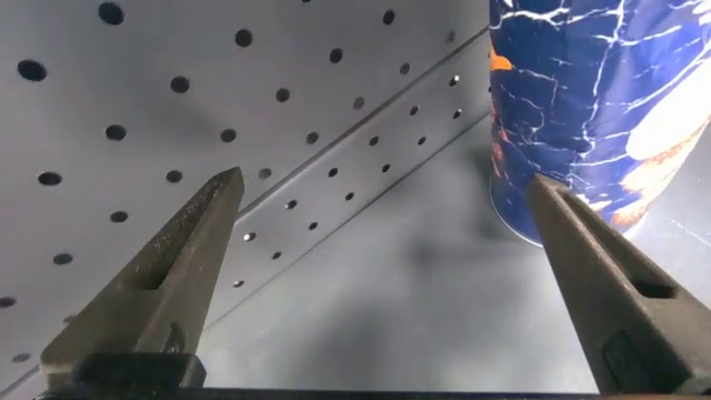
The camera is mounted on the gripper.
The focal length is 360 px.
Taking depth into account, the point at (x=432, y=32) and the point at (x=309, y=88) are 0.06 m apart.
Seen from the camera, the point at (x=466, y=31) lies at a depth of 0.15 m.
The estimated distance from the point at (x=151, y=83) to the point at (x=273, y=199) is 0.07 m.
The depth at the point at (x=432, y=32) is 0.15 m.
